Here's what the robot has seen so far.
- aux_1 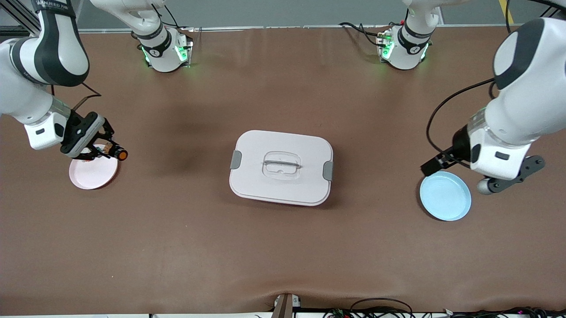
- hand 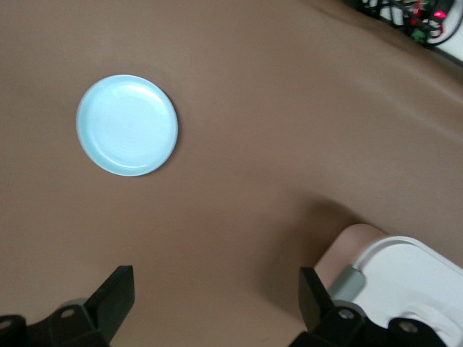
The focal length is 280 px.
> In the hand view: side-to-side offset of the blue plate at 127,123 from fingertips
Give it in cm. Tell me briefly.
Maybe 19.1 cm left.
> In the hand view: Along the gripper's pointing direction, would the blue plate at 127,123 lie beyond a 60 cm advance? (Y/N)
N
